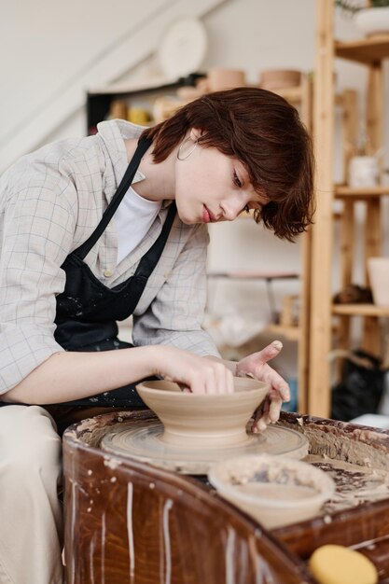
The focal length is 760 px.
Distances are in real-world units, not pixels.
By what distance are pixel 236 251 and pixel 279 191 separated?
2.96m

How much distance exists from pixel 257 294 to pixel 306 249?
0.87m

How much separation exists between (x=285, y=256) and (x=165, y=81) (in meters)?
1.21

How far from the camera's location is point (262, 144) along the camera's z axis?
148 centimetres

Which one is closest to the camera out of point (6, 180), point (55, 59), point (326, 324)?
point (6, 180)

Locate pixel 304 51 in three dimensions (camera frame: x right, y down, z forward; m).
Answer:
(0.60, -1.32, 4.20)

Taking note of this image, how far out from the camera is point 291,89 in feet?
12.1

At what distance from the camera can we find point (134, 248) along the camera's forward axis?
1.75m

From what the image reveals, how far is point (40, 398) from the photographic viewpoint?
1.42 metres

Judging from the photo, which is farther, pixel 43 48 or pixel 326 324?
pixel 43 48

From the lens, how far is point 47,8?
4.97 meters

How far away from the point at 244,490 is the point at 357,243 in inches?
123

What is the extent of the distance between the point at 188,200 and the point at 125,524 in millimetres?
683

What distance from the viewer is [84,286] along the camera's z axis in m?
1.67

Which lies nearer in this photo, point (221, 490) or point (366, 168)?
point (221, 490)

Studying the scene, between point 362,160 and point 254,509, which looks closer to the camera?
point 254,509

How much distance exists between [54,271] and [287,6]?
10.5ft

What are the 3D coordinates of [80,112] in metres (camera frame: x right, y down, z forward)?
(-0.74, -1.16, 4.95)

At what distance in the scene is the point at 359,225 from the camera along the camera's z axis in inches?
159

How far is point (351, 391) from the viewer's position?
3492mm

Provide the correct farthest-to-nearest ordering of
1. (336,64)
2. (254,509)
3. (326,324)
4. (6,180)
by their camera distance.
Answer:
(336,64)
(326,324)
(6,180)
(254,509)

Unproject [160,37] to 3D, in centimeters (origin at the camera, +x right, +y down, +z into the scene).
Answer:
(-20, -154, 463)

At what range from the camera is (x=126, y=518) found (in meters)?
1.16
